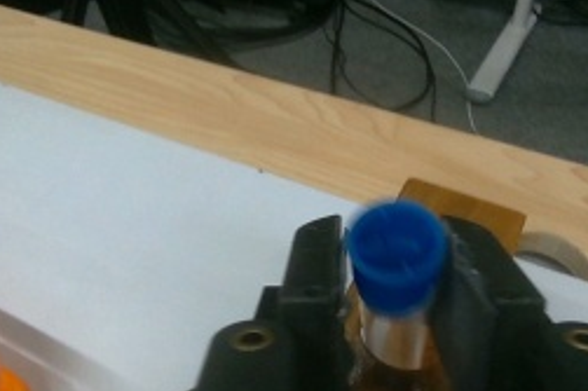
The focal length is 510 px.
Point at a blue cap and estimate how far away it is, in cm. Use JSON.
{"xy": [397, 239], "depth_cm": 7.5}
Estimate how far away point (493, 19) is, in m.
1.566
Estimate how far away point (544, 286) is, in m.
0.225
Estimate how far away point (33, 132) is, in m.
0.302
